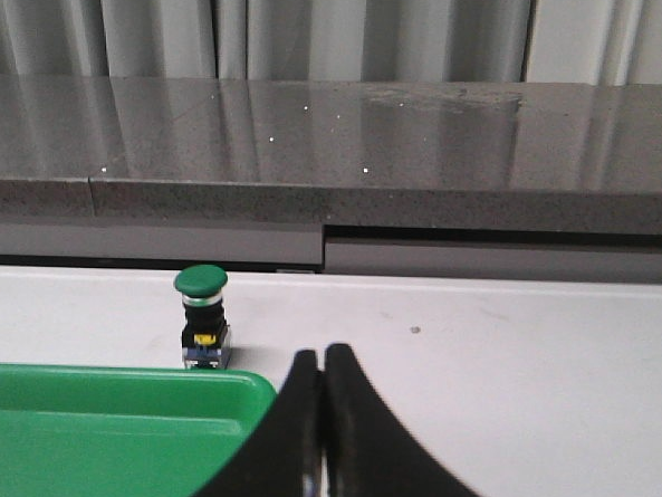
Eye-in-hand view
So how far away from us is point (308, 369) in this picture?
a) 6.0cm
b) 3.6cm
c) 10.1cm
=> c
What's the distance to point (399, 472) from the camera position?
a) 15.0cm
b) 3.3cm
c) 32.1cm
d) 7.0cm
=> d
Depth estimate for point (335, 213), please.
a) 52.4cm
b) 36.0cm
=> a
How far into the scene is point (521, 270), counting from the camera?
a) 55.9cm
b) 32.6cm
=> a
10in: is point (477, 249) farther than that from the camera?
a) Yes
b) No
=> a
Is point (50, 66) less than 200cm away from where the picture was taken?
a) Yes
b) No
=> a
